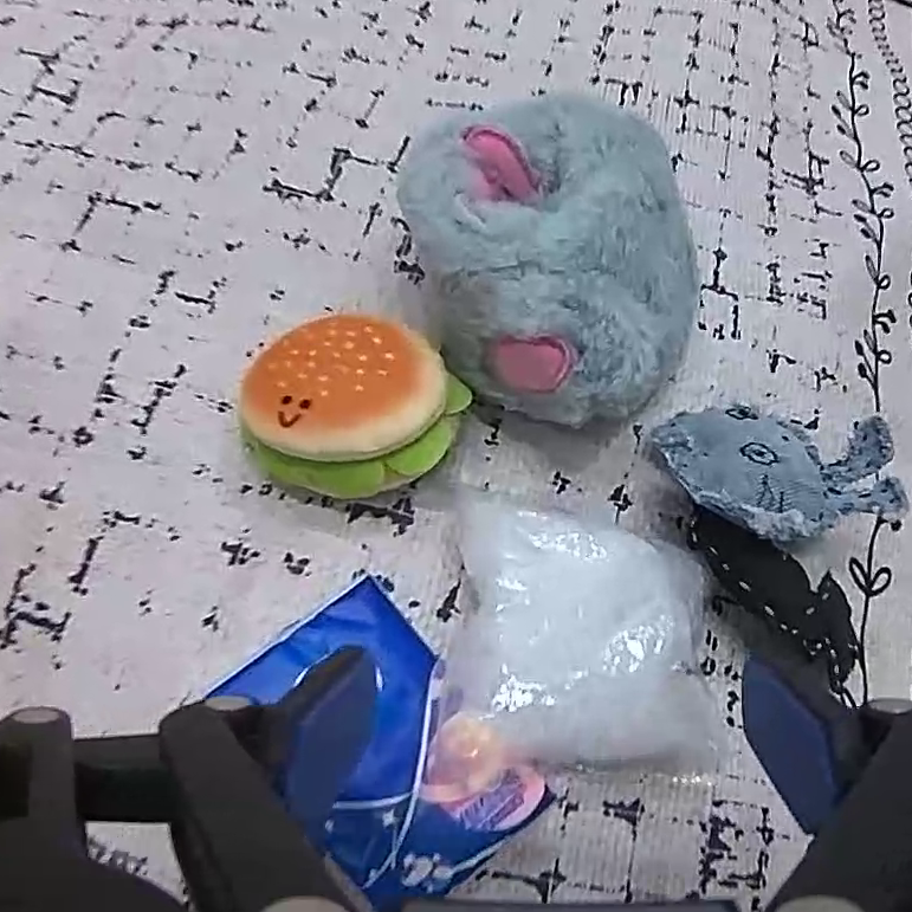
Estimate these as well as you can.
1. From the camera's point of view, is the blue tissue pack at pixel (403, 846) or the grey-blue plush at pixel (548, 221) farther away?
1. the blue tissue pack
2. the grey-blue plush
2
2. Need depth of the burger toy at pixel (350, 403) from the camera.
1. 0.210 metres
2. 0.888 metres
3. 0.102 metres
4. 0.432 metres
1
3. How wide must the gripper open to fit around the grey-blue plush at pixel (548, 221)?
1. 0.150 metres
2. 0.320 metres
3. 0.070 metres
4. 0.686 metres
3
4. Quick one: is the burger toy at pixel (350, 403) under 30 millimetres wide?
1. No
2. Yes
1
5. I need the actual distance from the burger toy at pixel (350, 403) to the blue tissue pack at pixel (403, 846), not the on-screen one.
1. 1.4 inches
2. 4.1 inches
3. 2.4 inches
2
